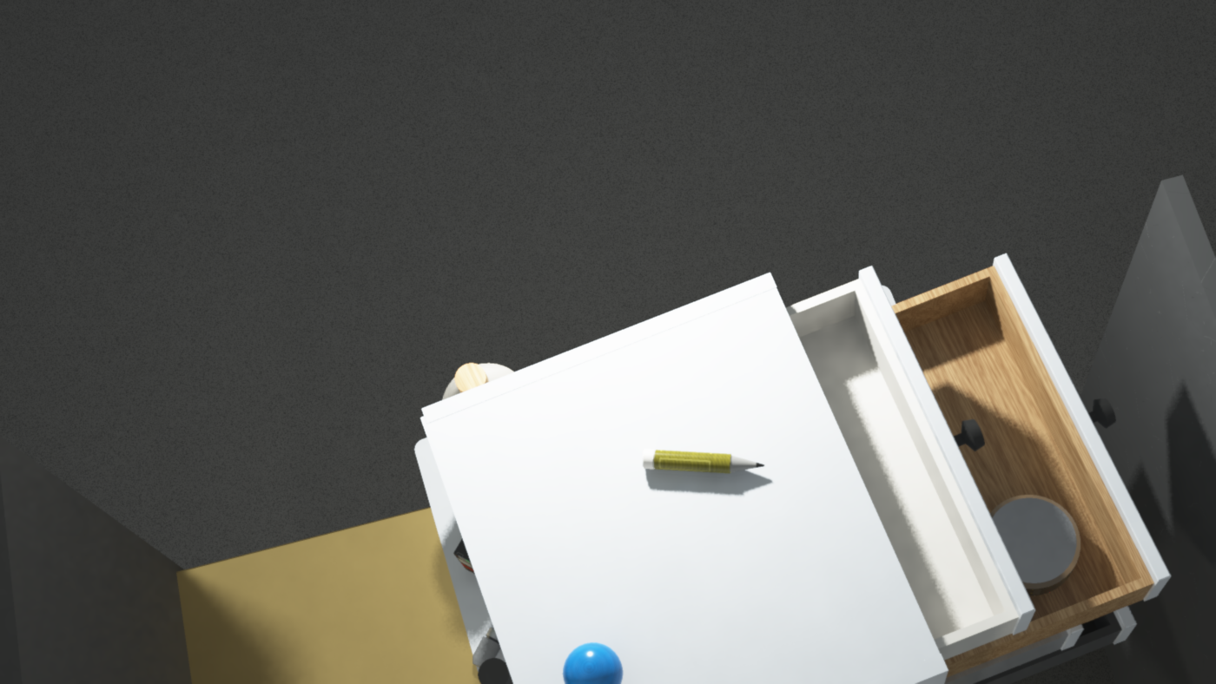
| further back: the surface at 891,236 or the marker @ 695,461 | the surface at 891,236 |
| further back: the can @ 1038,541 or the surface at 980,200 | the surface at 980,200 |
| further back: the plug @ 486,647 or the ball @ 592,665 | the plug |
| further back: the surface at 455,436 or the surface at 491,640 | the surface at 491,640 |
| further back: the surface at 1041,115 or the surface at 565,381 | the surface at 1041,115 |
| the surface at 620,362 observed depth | 5 feet |
